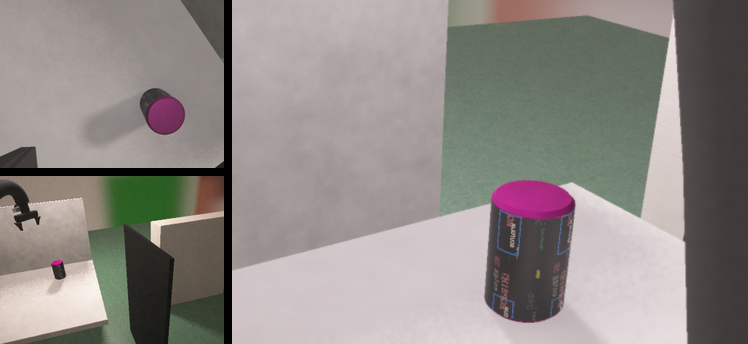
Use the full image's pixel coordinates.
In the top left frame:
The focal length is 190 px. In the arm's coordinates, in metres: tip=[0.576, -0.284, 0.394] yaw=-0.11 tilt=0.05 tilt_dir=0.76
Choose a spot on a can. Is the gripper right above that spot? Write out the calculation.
Can: pixel (162, 111)
Spot straight below the gripper: (125, 80)
Offset right in the image: about 0.063 m
Offset up in the image: about -0.047 m
Image right, in the arm's axes = (cos(yaw), sin(yaw)) = (cos(-0.11), sin(-0.11)) = (0.994, -0.110)
Image up, in the arm's axes = (-sin(yaw), cos(yaw)) = (0.110, 0.994)
Move = offset right * image right + offset up * image up = 0.063 * (0.994, -0.110) + (-0.047) * (0.110, 0.994) = (0.057, -0.054) m
Target = tip + move = (0.576, -0.284) + (0.057, -0.054) = (0.633, -0.338) m
Length of the move = sqrt(0.057^2 + (-0.054)^2) = 0.079 m
Lined up (within 0.02 m)? 0.079 >= 0.02, so no
